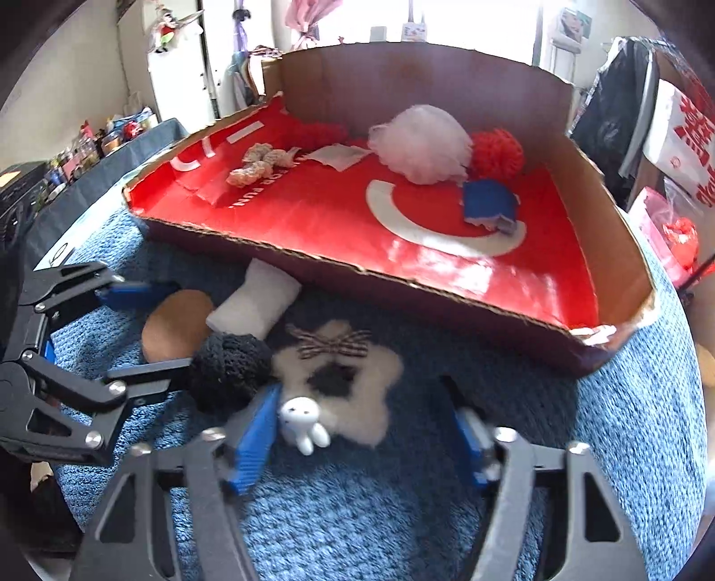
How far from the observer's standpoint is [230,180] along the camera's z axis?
21.9 cm

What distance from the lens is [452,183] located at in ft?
0.74

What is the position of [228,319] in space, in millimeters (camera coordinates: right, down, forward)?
(-63, 4, 123)

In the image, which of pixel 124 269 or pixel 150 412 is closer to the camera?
pixel 150 412

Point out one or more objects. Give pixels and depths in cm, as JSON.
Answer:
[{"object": "white fluffy star", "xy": [358, 389], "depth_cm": 11.6}, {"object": "small white bunny charm", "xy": [300, 420], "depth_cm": 9.8}]

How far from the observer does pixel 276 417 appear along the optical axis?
0.10 metres

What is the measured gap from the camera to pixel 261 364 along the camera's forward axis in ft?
0.35

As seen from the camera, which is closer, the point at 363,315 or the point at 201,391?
the point at 201,391

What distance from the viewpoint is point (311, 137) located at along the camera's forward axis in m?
0.27

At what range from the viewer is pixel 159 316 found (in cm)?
13.6

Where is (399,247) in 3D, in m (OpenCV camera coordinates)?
(0.026, -0.040, 0.170)

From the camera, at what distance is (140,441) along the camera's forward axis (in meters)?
0.10

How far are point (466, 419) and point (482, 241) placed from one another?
13.4 centimetres

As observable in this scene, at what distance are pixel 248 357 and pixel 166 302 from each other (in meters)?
0.09

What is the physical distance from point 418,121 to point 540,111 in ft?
0.48

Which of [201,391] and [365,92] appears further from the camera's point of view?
[365,92]

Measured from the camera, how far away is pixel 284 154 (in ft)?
0.78

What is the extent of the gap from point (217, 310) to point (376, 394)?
0.09 meters
